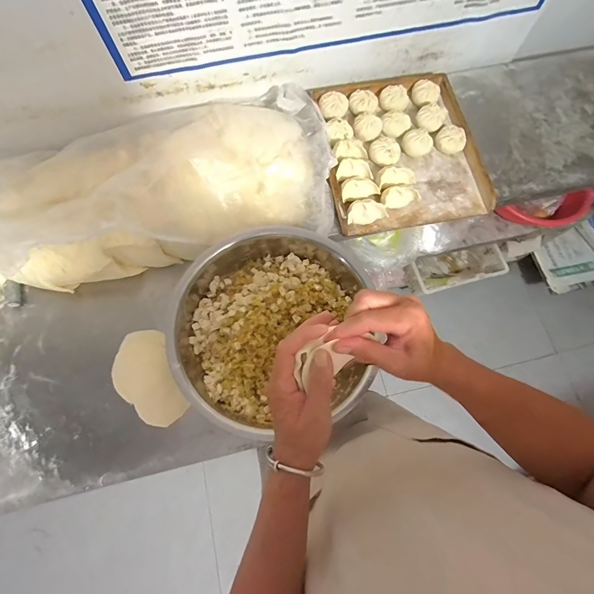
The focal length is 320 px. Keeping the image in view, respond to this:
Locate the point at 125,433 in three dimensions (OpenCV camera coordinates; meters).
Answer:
(-0.323, 0.257, 0.608)

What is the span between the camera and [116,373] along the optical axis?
0.669m

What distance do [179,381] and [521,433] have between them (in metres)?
0.482

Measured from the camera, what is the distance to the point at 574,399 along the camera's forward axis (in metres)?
1.612

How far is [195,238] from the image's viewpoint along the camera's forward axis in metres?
0.658

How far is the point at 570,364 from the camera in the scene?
1615 mm

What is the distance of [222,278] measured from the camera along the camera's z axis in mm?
666

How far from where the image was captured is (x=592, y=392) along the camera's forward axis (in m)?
1.587

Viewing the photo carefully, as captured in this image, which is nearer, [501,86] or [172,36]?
[172,36]

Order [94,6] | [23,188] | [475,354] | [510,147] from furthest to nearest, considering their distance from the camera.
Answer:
1. [475,354]
2. [510,147]
3. [23,188]
4. [94,6]

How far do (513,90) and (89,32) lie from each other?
103.2cm

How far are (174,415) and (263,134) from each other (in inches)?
24.33

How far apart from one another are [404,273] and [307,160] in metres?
0.828

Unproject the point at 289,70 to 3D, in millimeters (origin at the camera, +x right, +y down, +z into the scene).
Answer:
(-19, -550, 782)

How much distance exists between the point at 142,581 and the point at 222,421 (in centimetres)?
125.1

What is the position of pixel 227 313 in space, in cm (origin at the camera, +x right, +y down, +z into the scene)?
(-13.4, 3.1, 62.6)

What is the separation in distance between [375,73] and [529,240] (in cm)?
97.5

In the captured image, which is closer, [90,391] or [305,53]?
[90,391]

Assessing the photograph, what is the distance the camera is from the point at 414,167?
0.790 metres

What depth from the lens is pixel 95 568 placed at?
122.4 cm

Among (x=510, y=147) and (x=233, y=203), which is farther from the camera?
(x=510, y=147)

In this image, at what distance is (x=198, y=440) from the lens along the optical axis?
2.136 ft

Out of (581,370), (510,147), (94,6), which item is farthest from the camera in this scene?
(581,370)
